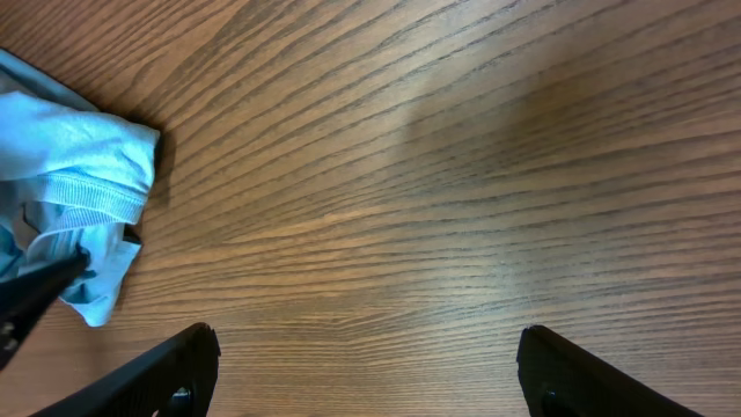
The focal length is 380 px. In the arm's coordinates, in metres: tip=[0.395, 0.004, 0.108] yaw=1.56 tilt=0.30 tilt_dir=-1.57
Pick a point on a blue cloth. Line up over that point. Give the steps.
Blue cloth: at (75, 152)
Going straight down, the gripper lands at: (434, 185)
Error right in the image ≈ -0.211 m
Error up in the image ≈ 0.008 m
Image right, in the arm's axes = (cos(yaw), sin(yaw)) = (cos(1.56), sin(1.56)) = (0.011, 1.000)
Image up, in the arm's axes = (-sin(yaw), cos(yaw)) = (-1.000, 0.011)
Move = error right × image right + error up × image up = -0.211 × (0.011, 1.000) + 0.008 × (-1.000, 0.011) = (-0.010, -0.211) m
Target = tip + move = (0.395, 0.004) + (-0.010, -0.211) = (0.385, -0.207) m
Length of the move = √((-0.010)² + (-0.211)²) = 0.211 m
Lined up to begin with (within 0.02 m)? 0.211 ≥ 0.02, so no
